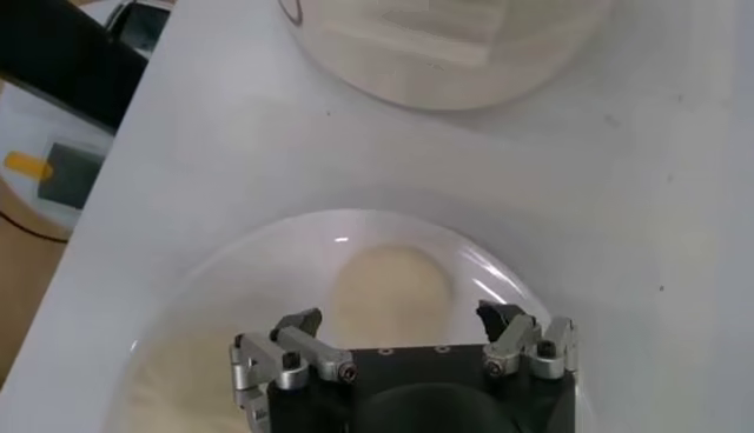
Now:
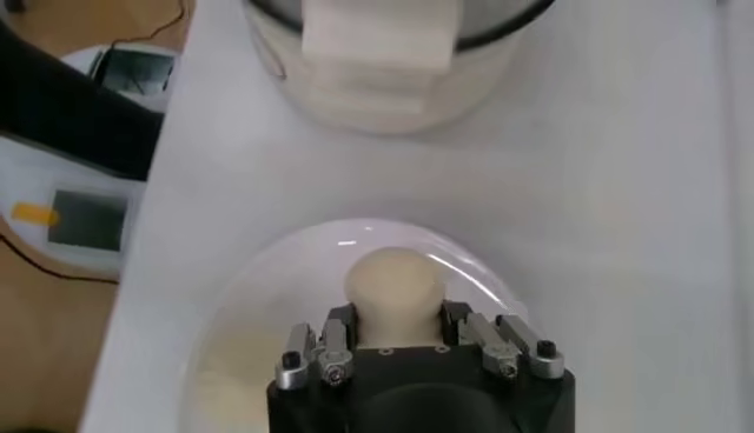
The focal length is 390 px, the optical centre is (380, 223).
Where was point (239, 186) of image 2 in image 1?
[223, 151]
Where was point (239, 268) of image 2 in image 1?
[208, 253]
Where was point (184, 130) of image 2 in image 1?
[167, 75]
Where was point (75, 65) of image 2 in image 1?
[92, 14]
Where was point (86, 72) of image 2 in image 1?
[103, 23]
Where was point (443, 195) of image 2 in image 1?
[474, 195]
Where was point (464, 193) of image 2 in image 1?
[501, 196]
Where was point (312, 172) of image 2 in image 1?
[316, 145]
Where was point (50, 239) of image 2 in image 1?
[39, 194]
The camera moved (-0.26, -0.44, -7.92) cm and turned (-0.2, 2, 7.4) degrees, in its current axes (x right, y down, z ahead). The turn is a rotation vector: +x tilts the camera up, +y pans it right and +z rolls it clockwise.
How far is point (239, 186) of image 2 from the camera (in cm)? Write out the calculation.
Match in image 1: (223, 151)
Lens distortion: small
Corrected for the turn = (223, 151) rotated by (0.2, -2, -7.4) degrees = (199, 171)
Shift in x = 199 - 239 = -40 px
Pixels from centre = 199 - 380 = -181 px
Depth = (focal length * move right - pixels from centre * move ahead) / shift = (390 * (-0.26) - (-181) * (-7.92)) / (-40) = (-101.4 - 1433.52) / (-40) = -1534.92 / (-40) = 38.4 cm
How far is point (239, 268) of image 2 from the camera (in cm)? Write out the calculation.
Match in image 1: (208, 253)
Lens distortion: small
Corrected for the turn = (208, 253) rotated by (0.2, -2, -7.4) degrees = (197, 275)
Shift in x = 197 - 239 = -42 px
Pixels from centre = 197 - 380 = -183 px
Depth = (focal length * move right - pixels from centre * move ahead) / shift = (390 * (-0.26) - (-183) * (-7.92)) / (-42) = (-101.4 - 1449.36) / (-42) = -1550.76 / (-42) = 36.9 cm
